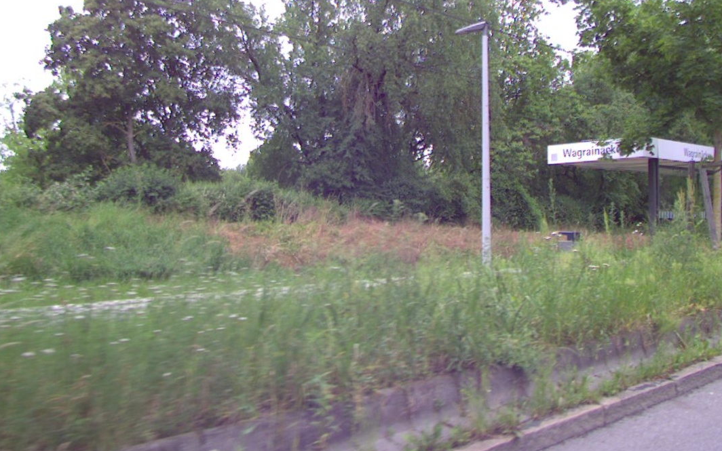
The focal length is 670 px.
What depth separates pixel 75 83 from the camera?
2498 cm

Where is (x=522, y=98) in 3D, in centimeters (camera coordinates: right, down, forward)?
(899, -686, 3837)

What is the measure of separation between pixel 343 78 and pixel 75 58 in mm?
11218

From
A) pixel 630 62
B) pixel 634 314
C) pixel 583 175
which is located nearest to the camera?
pixel 634 314

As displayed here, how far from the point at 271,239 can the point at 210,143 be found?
10.3m

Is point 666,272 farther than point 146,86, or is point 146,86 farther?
point 146,86

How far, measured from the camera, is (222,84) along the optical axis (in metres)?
31.9

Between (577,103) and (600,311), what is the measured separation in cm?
3157

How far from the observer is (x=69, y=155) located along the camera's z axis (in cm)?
2573

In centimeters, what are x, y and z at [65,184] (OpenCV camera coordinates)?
(-1135, -150, 2511)

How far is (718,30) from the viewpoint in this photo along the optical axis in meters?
10.4

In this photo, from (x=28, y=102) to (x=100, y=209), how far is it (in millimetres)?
7563

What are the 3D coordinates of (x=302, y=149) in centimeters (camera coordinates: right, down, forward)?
(-251, -313, 2856)

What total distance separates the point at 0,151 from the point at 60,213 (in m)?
39.1

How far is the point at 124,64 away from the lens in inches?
1054

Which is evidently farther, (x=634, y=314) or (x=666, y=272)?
(x=666, y=272)

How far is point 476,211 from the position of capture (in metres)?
32.1

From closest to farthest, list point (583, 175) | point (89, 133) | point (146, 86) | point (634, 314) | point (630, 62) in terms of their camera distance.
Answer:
point (634, 314)
point (630, 62)
point (89, 133)
point (146, 86)
point (583, 175)

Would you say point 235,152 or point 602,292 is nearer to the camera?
point 602,292

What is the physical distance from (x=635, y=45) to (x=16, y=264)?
14452mm

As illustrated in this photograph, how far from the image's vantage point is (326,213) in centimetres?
2446

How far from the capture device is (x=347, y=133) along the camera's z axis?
28814 millimetres

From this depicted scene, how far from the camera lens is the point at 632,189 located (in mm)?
41305
